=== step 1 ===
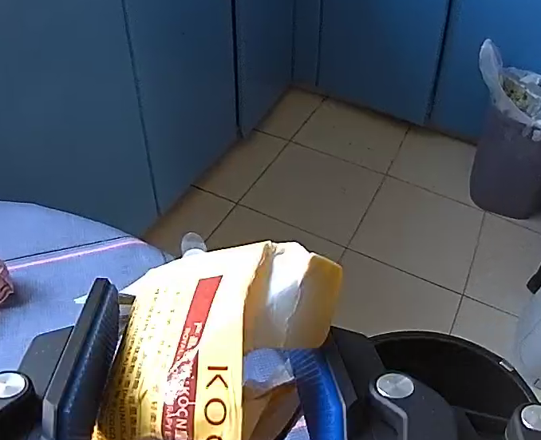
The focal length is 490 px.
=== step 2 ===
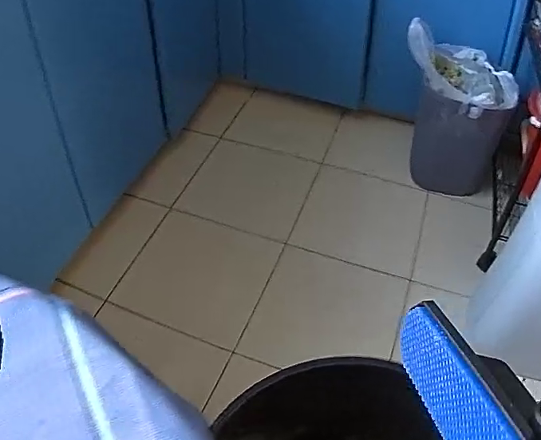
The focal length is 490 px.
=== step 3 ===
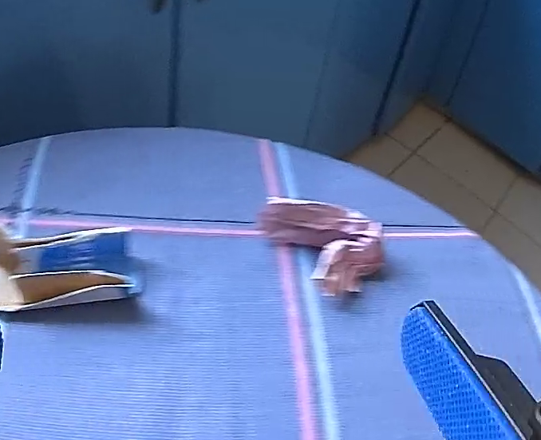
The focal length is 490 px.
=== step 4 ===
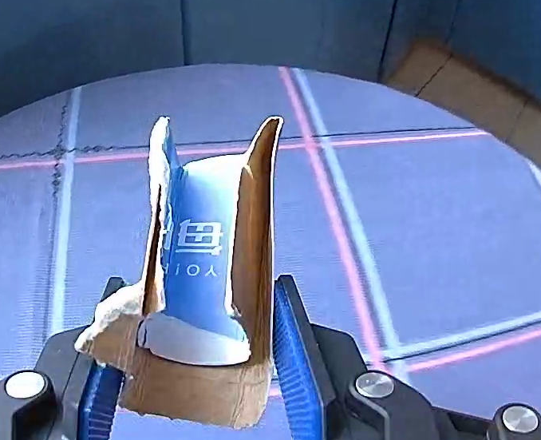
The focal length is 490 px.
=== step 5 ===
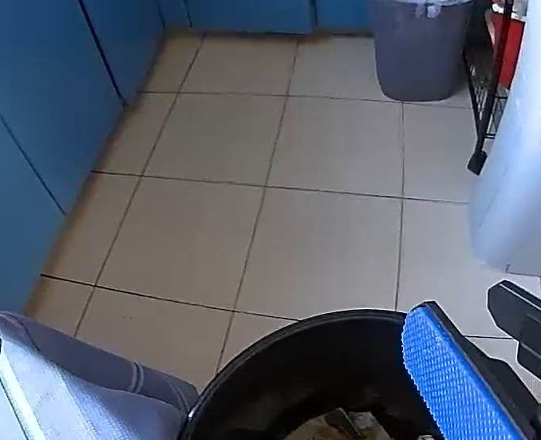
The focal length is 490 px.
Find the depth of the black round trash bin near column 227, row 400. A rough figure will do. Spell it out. Thirteen inches.
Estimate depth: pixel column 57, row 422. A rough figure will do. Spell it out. Nine inches.
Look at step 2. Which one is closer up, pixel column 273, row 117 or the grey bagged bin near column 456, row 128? The grey bagged bin near column 456, row 128.
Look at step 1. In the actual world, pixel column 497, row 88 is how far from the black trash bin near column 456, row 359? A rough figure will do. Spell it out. Thirty-four inches.
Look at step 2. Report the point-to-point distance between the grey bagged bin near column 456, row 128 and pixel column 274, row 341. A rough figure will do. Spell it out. Twenty-five inches.
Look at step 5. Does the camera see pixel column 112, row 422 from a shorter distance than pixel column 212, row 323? Yep.
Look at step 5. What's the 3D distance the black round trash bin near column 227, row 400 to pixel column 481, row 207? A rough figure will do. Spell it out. Twenty-nine inches.
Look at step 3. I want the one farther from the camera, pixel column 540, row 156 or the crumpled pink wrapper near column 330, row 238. Pixel column 540, row 156.
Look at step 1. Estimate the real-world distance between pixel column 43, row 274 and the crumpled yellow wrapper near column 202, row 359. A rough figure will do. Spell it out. Eleven inches.
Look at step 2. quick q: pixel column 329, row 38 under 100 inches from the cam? Yep.
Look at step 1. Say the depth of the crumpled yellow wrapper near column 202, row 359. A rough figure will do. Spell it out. Three inches.
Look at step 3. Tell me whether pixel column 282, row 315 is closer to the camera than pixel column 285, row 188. Yep.
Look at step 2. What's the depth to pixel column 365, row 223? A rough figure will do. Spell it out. Forty-six inches.
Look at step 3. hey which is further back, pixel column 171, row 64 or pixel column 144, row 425 Pixel column 171, row 64.
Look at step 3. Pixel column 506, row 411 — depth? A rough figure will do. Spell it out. Three inches.
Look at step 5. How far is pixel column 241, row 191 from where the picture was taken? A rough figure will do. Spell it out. Forty-two inches.
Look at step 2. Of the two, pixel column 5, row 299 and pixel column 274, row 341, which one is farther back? Pixel column 274, row 341.
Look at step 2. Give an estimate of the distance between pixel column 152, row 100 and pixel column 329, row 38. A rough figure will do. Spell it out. Twenty-one inches.
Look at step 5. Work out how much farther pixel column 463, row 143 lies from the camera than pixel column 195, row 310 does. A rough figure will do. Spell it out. Seven inches.
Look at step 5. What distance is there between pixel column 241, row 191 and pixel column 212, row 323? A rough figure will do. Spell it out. Twelve inches.
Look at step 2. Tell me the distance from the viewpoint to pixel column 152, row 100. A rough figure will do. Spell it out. Forty-six inches.
